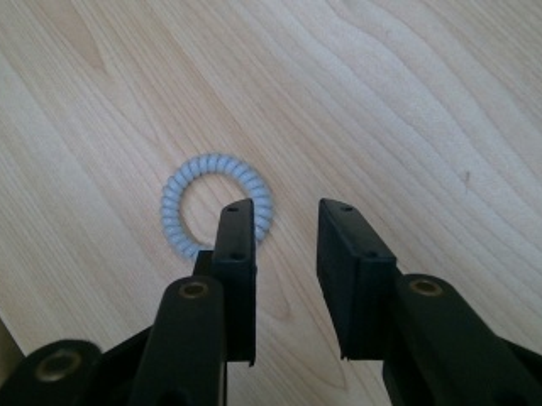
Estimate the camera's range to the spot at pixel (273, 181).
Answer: 6.8 in
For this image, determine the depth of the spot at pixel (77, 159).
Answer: 7.2 in
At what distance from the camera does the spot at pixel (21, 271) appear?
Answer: 7.1 in
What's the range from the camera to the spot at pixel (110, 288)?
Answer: 7.0 in
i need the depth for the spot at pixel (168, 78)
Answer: 7.2 in
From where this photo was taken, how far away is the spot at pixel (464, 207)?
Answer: 6.5 in
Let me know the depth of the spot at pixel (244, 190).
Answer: 6.9 in
